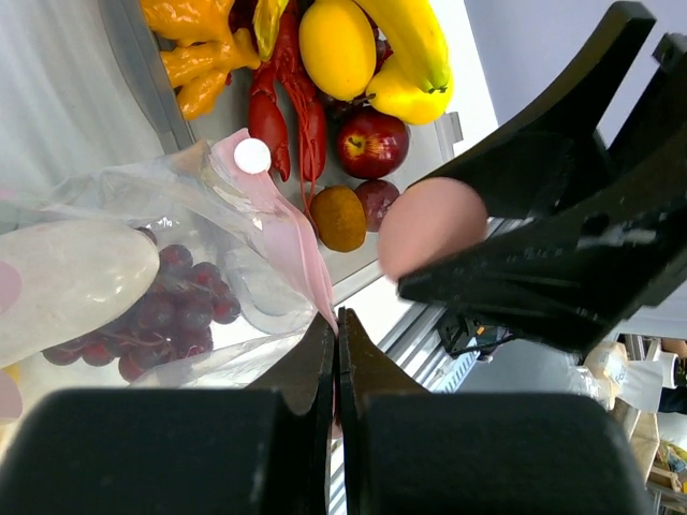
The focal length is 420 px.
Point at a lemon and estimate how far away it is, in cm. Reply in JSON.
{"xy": [335, 32], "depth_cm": 35.4}
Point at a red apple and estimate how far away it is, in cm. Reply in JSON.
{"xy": [373, 140], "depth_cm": 42.0}
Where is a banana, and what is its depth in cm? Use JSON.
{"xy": [409, 24], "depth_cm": 32.7}
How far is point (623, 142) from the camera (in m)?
0.169
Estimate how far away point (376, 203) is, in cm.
44.5
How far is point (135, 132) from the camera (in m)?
0.332
